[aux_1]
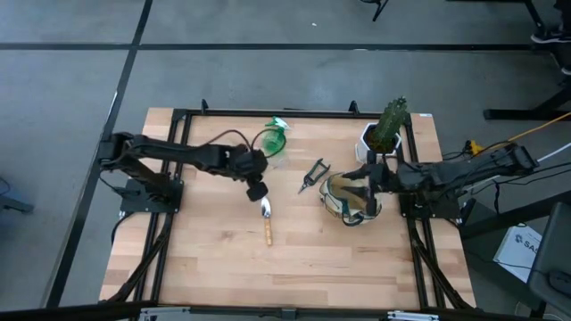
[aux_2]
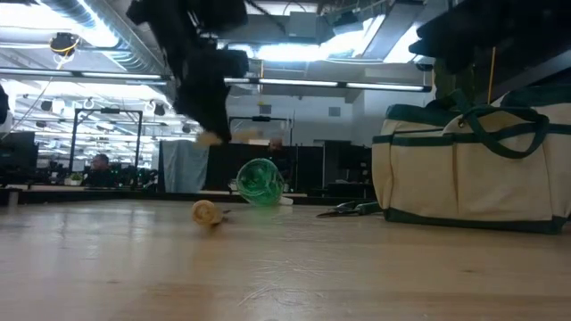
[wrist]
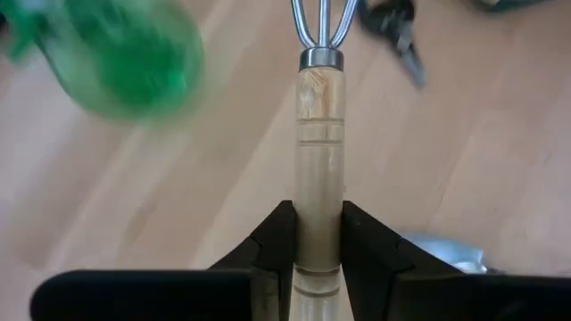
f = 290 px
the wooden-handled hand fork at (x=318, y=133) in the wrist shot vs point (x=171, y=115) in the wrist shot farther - Point (x=171, y=115) in the wrist shot.
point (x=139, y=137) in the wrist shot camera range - 9.2 inches.
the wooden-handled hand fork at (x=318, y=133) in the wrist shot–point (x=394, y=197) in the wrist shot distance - 5.8 inches.
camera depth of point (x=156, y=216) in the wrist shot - 8.8 inches.
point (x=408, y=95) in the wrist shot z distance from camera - 9.2 inches.
